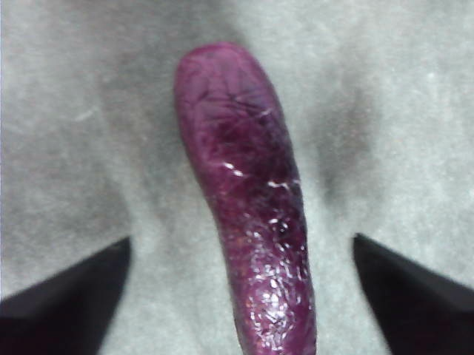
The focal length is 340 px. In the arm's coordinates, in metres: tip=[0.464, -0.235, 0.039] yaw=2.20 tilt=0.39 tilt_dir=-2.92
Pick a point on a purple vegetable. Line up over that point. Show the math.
Purple vegetable: pixel (252, 200)
Going straight down, the gripper lands at: (242, 245)
Offset right in the image ≈ 0.001 m
Offset up in the image ≈ 0.019 m
Image right, in the arm's axes = (cos(yaw), sin(yaw)) = (cos(2.20), sin(2.20)) = (-0.589, 0.808)
Image up, in the arm's axes = (-sin(yaw), cos(yaw)) = (-0.808, -0.589)
Move = offset right · image right + offset up · image up = 0.001 · (-0.589, 0.808) + 0.019 · (-0.808, -0.589) = (-0.016, -0.010) m
Goal = tip + move = (0.464, -0.235) + (-0.016, -0.010) = (0.448, -0.245) m
Distance to move = √((-0.016)² + (-0.010)²) = 0.019 m
Lined up before the move (within 0.02 m)? 0.019 < 0.02, so yes
